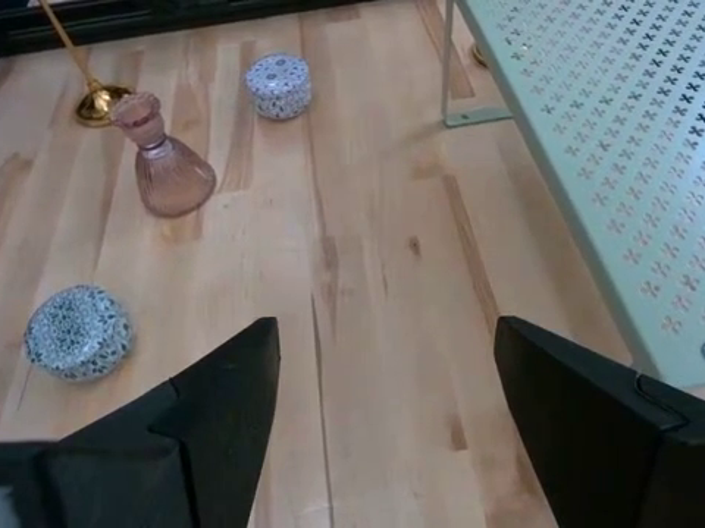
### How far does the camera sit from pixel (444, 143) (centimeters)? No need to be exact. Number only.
44

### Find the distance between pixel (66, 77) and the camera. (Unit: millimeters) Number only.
551

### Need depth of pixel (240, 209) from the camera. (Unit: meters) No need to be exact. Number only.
0.41

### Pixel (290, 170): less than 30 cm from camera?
no

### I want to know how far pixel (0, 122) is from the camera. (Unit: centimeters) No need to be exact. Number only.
51

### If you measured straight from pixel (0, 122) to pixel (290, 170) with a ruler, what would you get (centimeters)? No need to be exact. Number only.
34

